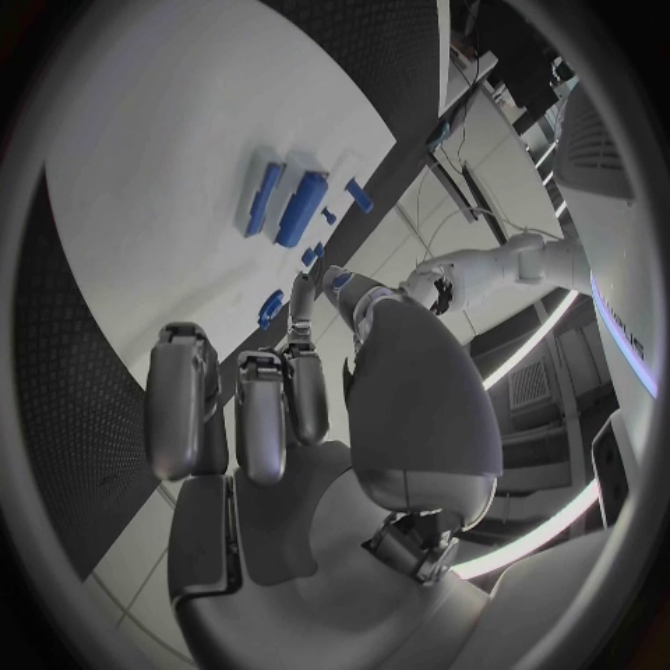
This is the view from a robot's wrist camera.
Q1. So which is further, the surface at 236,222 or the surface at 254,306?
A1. Probably the surface at 254,306.

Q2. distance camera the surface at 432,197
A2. Roughly 1201 mm.

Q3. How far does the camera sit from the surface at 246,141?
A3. Depth: 78 mm.

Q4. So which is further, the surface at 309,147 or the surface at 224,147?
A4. I think the surface at 309,147.

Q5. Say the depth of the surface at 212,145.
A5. Approximately 64 mm.

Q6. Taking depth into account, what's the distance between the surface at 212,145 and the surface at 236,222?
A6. My estimate is 59 mm.

